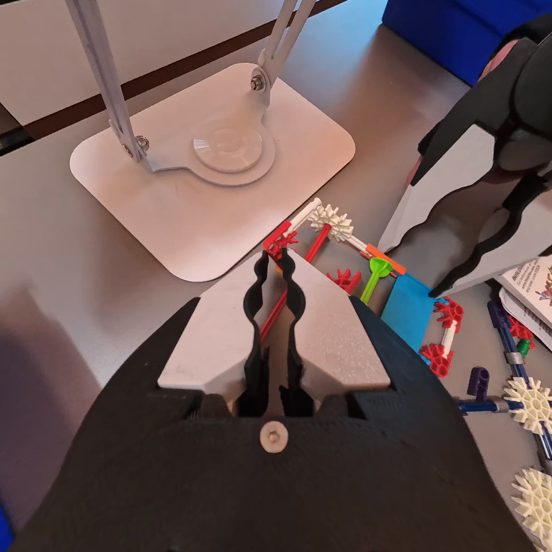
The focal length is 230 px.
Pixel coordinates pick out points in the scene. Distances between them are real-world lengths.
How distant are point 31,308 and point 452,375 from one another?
30.6 cm

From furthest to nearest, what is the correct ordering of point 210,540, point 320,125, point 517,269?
point 320,125
point 517,269
point 210,540

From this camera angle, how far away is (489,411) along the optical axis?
17.4 cm

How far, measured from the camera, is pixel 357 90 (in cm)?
27.4

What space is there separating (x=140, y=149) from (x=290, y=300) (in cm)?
16.7

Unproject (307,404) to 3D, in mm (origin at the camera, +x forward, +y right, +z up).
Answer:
(158, 21, -88)

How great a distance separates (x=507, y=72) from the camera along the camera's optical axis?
11.4cm

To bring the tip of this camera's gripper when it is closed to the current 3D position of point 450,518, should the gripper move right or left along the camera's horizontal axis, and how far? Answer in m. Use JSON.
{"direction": "right", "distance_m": 0.029}

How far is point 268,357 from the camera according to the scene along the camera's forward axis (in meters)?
0.17

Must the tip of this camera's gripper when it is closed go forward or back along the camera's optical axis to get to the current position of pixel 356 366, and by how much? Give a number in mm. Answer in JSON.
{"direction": "back", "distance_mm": 84}

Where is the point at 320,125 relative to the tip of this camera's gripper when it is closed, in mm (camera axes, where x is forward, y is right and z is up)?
(92, 47, 142)

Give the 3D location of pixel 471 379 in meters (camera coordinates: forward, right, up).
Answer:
(0.179, 0.151, -0.080)

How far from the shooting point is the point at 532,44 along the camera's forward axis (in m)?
0.11

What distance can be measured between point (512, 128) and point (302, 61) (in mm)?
252

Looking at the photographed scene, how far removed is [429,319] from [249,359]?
182mm

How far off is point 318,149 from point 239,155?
83 mm

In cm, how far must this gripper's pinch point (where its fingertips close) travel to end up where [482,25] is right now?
37.8

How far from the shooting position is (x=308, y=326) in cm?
8.1

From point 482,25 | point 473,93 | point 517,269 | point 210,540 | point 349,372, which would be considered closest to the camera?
point 210,540

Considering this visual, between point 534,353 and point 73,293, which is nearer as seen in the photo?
point 73,293

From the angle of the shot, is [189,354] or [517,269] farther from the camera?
[517,269]

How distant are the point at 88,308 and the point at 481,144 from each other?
26.3 cm

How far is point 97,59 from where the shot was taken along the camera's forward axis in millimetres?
105

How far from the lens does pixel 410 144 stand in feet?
0.84

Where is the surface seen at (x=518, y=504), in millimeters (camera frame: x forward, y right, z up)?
(156, 163, -154)

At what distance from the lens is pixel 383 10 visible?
0.34m

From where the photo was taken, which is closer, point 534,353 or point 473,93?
point 473,93
